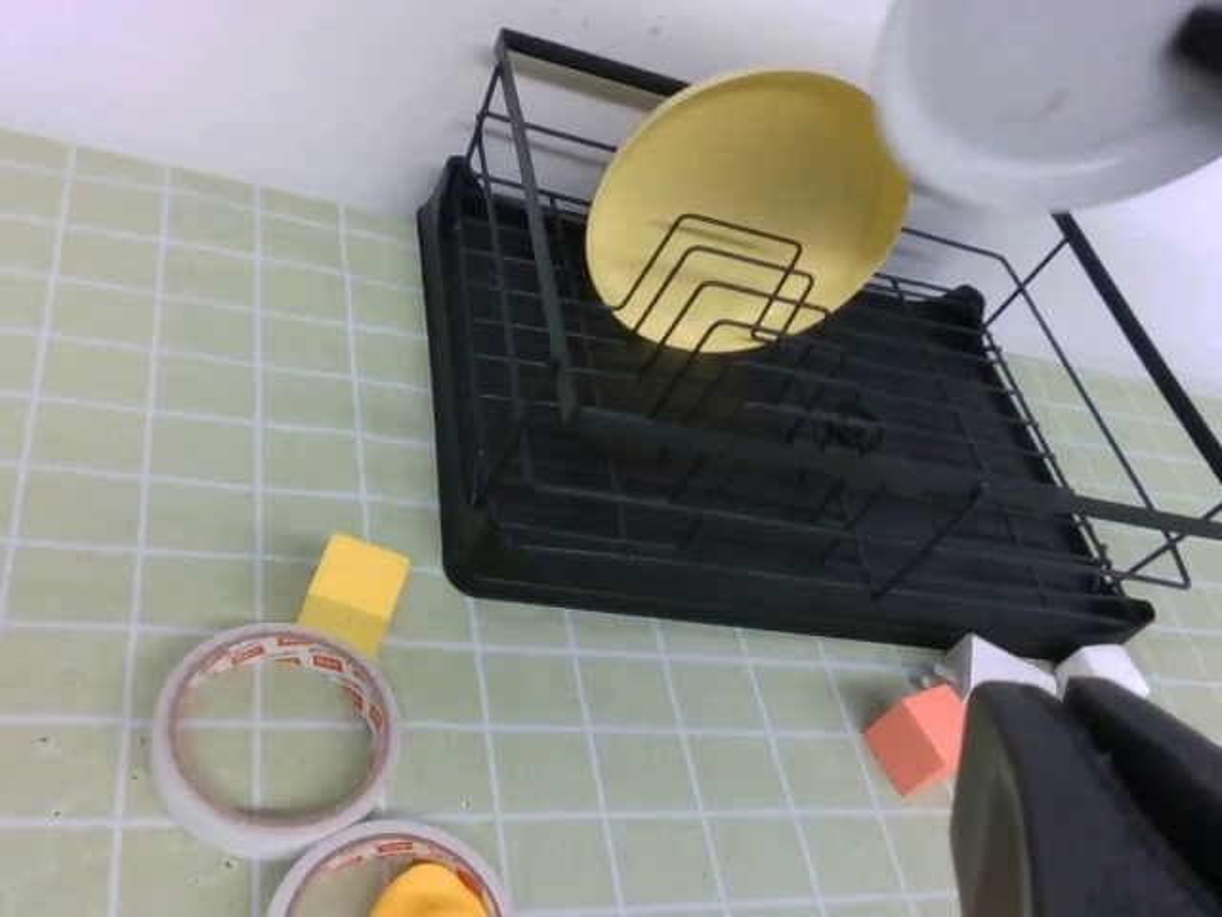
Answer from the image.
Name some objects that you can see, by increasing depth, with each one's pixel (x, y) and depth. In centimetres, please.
- tape roll: [247, 835]; 42.0 cm
- tape roll: [409, 841]; 44.0 cm
- yellow object: [354, 591]; 47.9 cm
- black dish rack: [879, 469]; 52.6 cm
- orange block: [919, 742]; 56.1 cm
- yellow plate: [766, 199]; 65.6 cm

